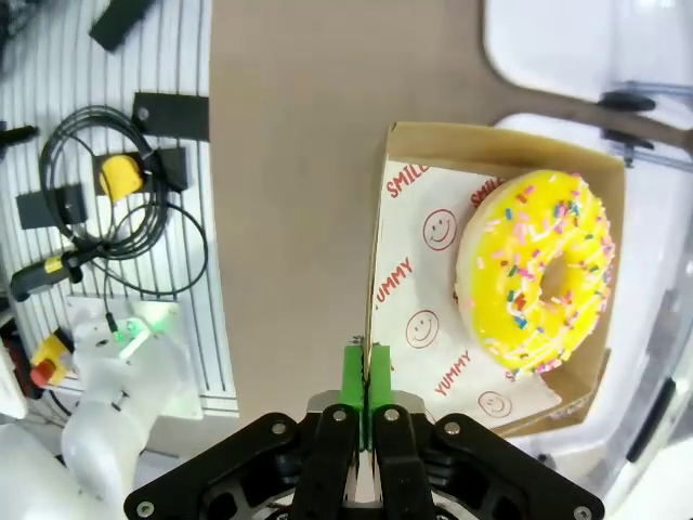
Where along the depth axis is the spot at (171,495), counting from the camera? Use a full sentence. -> Relative to the camera, the spot at (171,495) sits at a depth of 7.1 centimeters.
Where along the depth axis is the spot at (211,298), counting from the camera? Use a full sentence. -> Relative to the camera, the spot at (211,298) sits at a depth of 56.9 centimeters.
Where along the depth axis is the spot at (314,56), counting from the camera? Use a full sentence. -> Relative to the camera, the spot at (314,56) sits at a depth of 32.0 centimeters.
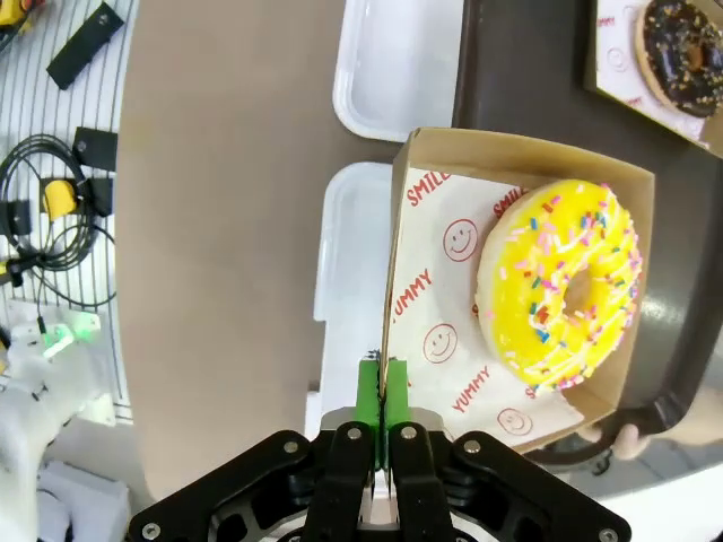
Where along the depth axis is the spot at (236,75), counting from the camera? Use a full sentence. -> Relative to the camera, the spot at (236,75) sits at a depth of 39.5 centimeters.
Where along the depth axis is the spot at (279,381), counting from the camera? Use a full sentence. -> Relative to the camera, the spot at (279,381) sits at a depth of 50.3 centimeters.
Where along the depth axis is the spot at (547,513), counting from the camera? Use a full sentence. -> Relative to the camera, the spot at (547,513) sits at a depth of 7.1 centimeters.
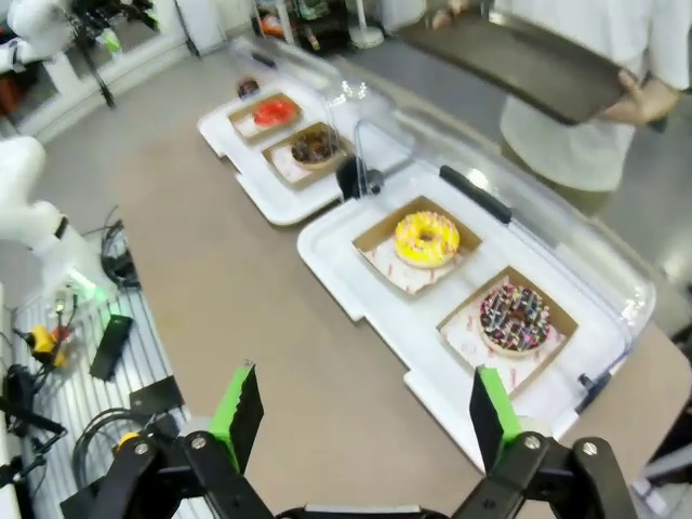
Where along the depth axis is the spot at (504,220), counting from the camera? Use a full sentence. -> Relative to the camera, the spot at (504,220) sits at a depth of 34.5 centimeters.
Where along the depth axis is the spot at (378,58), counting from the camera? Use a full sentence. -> Relative to the camera, the spot at (378,58) sits at a depth of 278.4 centimeters.
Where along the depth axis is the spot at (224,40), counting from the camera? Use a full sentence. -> Relative to the camera, the spot at (224,40) sits at a depth of 346.3 centimeters.
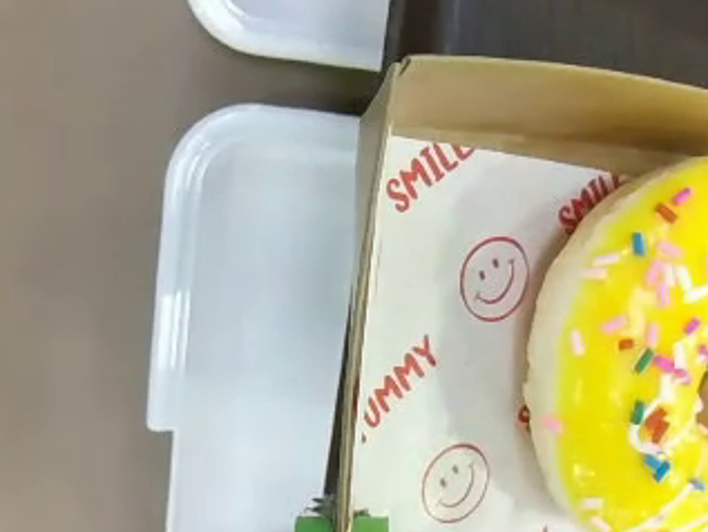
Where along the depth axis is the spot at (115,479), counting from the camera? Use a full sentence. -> Relative to the camera, the spot at (115,479) sits at a depth of 45.3 centimeters.
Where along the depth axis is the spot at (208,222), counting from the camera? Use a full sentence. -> Relative to the camera, the spot at (208,222) sits at a depth of 42.6 centimeters.
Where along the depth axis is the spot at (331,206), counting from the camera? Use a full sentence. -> Relative to the camera, the spot at (331,206) sits at a depth of 43.6 centimeters.
